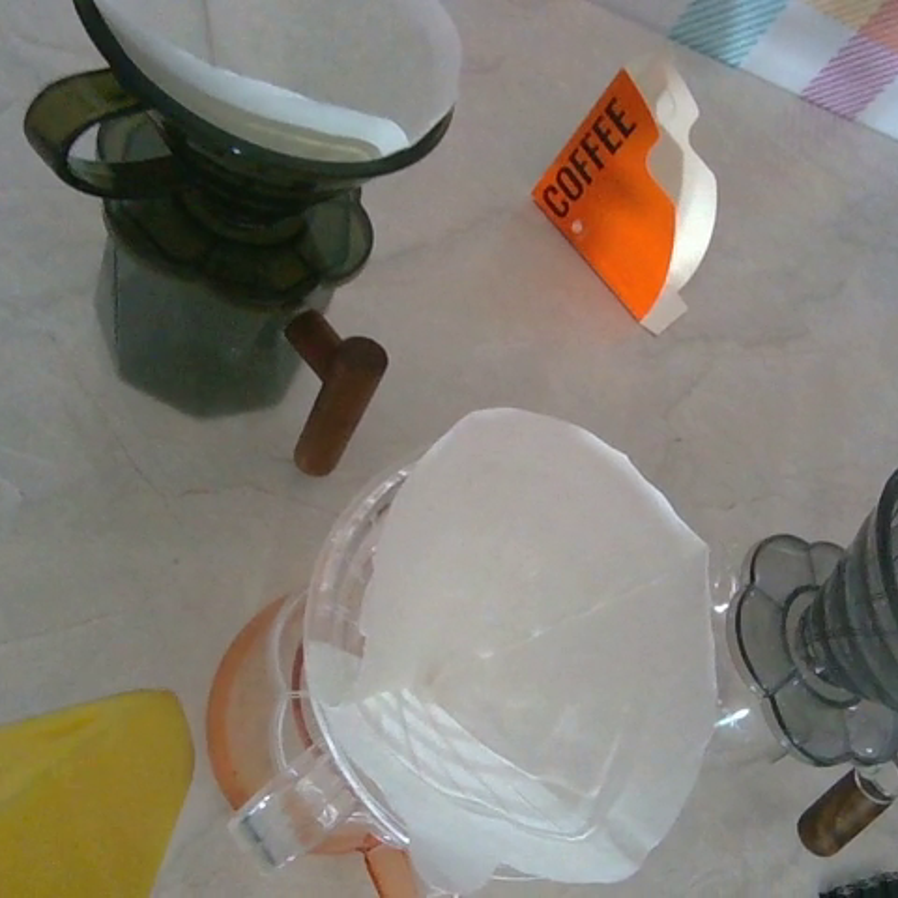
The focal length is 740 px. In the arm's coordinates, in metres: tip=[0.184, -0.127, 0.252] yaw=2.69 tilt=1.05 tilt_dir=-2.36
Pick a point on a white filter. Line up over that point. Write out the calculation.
White filter: pixel (526, 706)
Where the gripper would land: (392, 773)
Error right in the image ≈ 0.053 m
Error up in the image ≈ 0.024 m
Image right, in the arm's axes = (cos(yaw), sin(yaw)) = (cos(2.69), sin(2.69)) = (-0.900, 0.436)
Image up, in the arm's axes = (-sin(yaw), cos(yaw)) = (-0.436, -0.900)
Move = error right × image right + error up × image up = 0.053 × (-0.900, 0.436) + 0.024 × (-0.436, -0.900) = (-0.058, 0.002) m
Goal = tip + move = (0.184, -0.127) + (-0.058, 0.002) = (0.126, -0.125) m
Length of the move = √((-0.058)² + 0.002²) = 0.058 m
Already lined up (within 0.02 m)? 0.058 ≥ 0.02, so no
